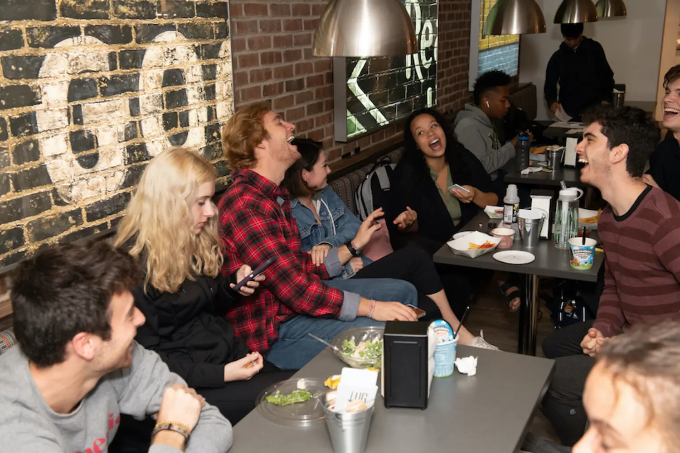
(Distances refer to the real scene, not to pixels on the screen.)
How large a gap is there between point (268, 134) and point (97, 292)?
1502 mm

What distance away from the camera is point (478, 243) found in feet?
10.1

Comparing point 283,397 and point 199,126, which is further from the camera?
point 199,126

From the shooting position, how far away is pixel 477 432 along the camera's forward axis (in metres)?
1.61

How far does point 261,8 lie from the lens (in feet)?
10.9

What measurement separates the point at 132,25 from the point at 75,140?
1.67 ft

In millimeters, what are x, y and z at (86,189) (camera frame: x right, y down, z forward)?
(-910, -134, 2412)

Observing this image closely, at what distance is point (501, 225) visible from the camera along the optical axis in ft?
10.6

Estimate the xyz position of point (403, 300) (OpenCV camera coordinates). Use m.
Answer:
(0.29, 0.33, 3.06)

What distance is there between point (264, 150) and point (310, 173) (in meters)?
0.43

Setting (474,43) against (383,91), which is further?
(474,43)

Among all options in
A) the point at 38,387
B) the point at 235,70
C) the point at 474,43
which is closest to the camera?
the point at 38,387

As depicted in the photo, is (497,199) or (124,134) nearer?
(124,134)

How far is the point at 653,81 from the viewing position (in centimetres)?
805

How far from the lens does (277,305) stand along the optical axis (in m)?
2.71

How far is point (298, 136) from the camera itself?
12.5 feet

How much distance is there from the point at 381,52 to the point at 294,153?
2.90 feet

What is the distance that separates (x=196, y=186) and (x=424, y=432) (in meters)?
1.10

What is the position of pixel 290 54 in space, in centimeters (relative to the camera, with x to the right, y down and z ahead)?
(-27, -93, 362)

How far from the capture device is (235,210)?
264cm

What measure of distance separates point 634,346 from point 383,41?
55.1 inches

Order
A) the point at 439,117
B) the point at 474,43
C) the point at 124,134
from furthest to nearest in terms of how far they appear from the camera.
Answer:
1. the point at 474,43
2. the point at 439,117
3. the point at 124,134

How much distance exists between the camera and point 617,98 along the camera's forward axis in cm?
627
